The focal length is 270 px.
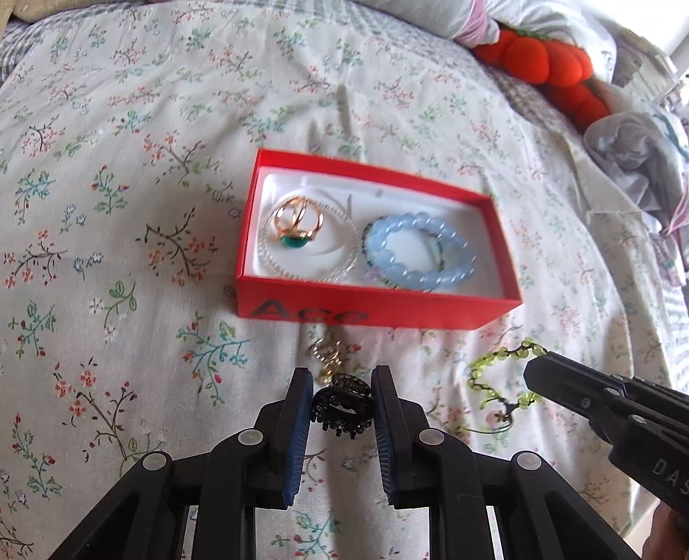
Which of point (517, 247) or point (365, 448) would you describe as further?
point (517, 247)

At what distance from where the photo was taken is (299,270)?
7.08 inches

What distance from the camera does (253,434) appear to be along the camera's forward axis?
3.12 inches

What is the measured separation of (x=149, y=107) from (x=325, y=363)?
0.292 metres

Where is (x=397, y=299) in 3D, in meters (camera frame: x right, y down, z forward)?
(0.028, 0.005, 0.173)

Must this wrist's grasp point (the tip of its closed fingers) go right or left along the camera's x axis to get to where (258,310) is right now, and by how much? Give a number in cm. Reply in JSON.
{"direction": "left", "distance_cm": 5.2}

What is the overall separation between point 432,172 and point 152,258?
0.894 feet

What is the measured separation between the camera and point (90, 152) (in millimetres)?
189

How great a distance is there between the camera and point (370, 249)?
19.4 centimetres

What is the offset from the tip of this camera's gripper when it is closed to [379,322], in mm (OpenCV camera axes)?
(23, -13, 81)

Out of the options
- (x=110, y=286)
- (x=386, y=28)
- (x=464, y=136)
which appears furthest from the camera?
(x=386, y=28)

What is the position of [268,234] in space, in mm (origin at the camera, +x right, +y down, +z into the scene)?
(-45, -33, 181)

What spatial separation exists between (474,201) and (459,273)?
0.236ft

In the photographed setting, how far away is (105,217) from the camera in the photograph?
7.02 inches

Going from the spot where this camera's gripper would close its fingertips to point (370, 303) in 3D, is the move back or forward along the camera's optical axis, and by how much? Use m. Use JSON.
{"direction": "forward", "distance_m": 0.047}

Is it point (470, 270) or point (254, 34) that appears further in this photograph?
point (254, 34)

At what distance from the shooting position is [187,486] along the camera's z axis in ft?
0.202

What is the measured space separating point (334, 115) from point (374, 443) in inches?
12.27

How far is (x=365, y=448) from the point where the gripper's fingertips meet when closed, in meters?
0.079

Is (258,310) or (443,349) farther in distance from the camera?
(443,349)

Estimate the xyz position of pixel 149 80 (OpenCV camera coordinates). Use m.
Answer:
(-0.228, -0.244, 0.255)

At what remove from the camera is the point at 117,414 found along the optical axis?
0.140m

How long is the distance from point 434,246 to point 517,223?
18.8 centimetres

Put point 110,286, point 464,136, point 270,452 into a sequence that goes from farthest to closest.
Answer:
point 464,136
point 110,286
point 270,452

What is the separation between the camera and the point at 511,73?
598mm

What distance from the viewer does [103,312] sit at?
0.158m

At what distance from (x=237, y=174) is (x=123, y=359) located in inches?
6.31
